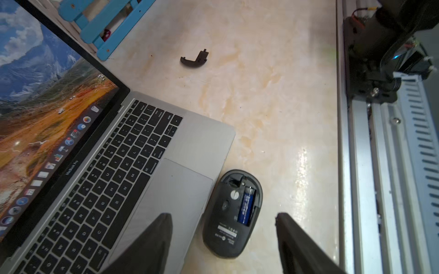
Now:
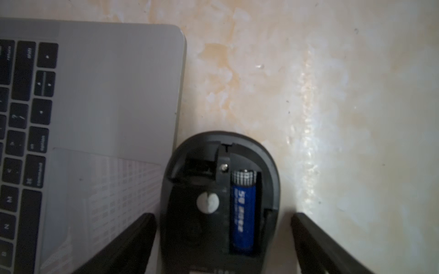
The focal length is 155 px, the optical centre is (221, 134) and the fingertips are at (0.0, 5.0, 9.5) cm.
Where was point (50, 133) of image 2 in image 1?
[165, 151]
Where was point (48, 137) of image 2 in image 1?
[164, 152]
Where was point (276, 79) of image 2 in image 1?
[269, 158]
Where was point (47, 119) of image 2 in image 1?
[166, 145]
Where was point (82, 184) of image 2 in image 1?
[172, 178]
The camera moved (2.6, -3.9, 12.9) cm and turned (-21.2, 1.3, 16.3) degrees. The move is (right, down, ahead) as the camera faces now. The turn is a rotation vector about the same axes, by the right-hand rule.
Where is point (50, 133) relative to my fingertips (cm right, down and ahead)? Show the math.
Match in image 1: (165, 151)
Lens distortion: small
Corrected for the turn = (165, 151) rotated by (21.2, -1.3, -16.3) degrees = (159, 110)
Shift in x = 159 − 50 = 109 px
Pixels from centre = 159 − 221 = -62 px
Depth = (focal length × move right − pixels from centre × move ahead) / shift = (155 × 2.6 − (-62) × 12.9) / 109 = (403 − (-799.8)) / 109 = 1202.8 / 109 = 11.0 cm
Right of the camera ≈ -12.3 cm
Down from the camera ≈ -0.1 cm
From the fingertips = (right, down, depth) − fingertips = (-12.3, -0.1, 11.0) − (0.0, 5.0, 9.5) = (-12.3, -5.1, 1.5) cm
Would the fingertips close on that exact spot? no
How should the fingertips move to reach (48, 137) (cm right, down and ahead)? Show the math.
Match in image 1: (164, 152)
Lens distortion: small
Corrected for the turn = (164, 152) rotated by (21.2, -1.3, -16.3) degrees = (159, 111)
Shift in x = 159 − 48 = 111 px
Pixels from centre = 159 − 221 = -62 px
Depth = (focal length × move right − pixels from centre × move ahead) / shift = (155 × 2.6 − (-62) × 12.9) / 111 = (403 − (-799.8)) / 111 = 1202.8 / 111 = 10.8 cm
Right of the camera = (x − centre x) × depth / focal length = (48 − 221) × 10.8 / 155 = -12.1 cm
Down from the camera = (y − centre y) × depth / focal length = (137 − 134) × 10.8 / 155 = 0.2 cm
From the fingertips = (right, down, depth) − fingertips = (-12.1, 0.2, 10.8) − (0.0, 5.0, 9.5) = (-12.1, -4.8, 1.3) cm
Would the fingertips close on that exact spot? no
